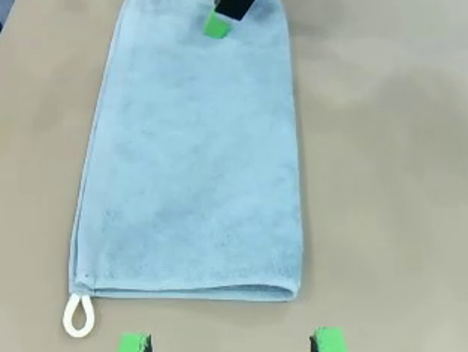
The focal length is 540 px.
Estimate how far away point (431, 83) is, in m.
0.54
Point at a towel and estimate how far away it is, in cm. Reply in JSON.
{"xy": [196, 147], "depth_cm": 45.7}
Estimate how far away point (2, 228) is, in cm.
40.1
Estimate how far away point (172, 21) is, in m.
0.54
